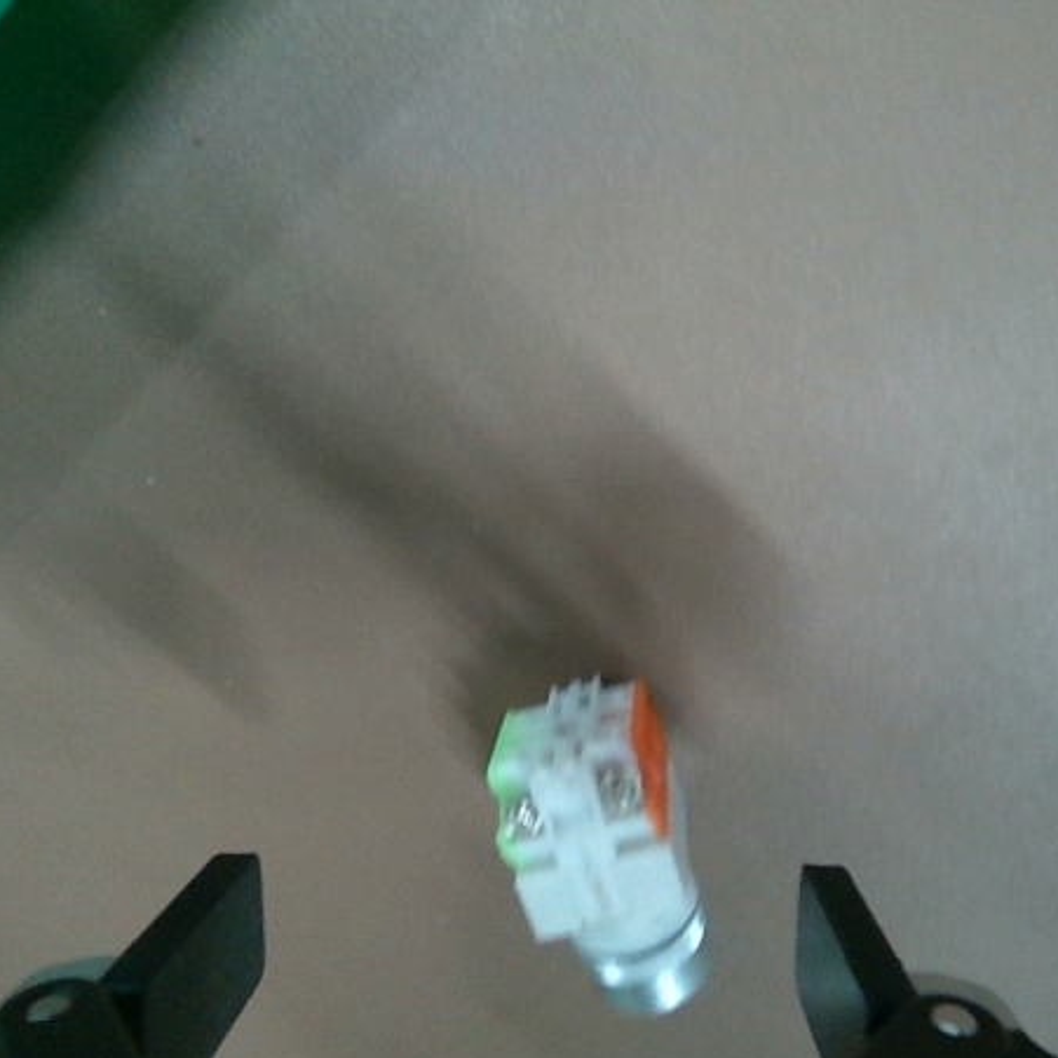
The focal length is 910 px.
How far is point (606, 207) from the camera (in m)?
0.160
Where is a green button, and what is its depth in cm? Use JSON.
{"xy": [594, 843], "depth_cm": 16.3}
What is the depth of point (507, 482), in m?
0.179
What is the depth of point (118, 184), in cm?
16.5
